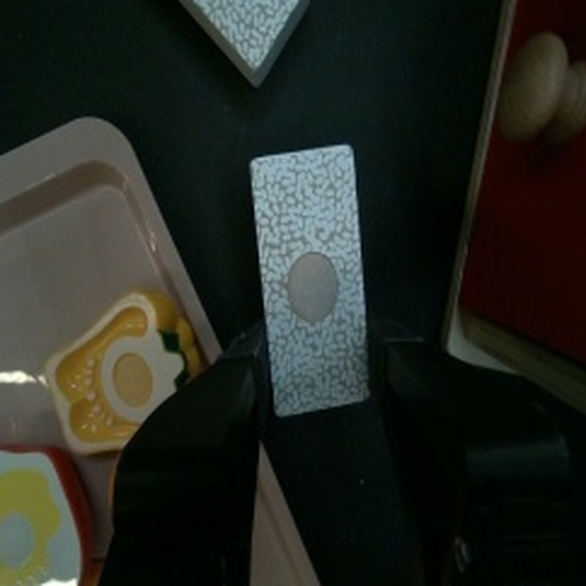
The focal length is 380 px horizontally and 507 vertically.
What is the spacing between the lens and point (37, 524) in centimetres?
14.2

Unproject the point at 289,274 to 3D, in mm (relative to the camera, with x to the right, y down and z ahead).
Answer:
(-1, -4, 126)

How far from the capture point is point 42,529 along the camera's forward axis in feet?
0.47

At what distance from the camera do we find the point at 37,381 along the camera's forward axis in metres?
0.16

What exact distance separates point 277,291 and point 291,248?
1.2 centimetres

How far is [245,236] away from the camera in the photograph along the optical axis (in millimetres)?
172

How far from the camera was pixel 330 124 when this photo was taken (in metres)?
0.17

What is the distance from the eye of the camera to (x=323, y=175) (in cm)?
12.4

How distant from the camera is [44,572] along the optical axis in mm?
142

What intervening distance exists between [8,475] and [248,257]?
0.359 feet

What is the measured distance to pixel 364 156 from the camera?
177mm

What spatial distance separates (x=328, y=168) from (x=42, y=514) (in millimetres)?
141

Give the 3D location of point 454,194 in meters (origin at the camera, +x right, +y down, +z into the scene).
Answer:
(0.078, -0.036, 0.182)

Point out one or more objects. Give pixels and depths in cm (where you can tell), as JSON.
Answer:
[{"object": "white-and-red box", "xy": [558, 153]}, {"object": "salmon-pink plate", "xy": [49, 226]}, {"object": "flat white speckled packet", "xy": [311, 279], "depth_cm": 12.6}]
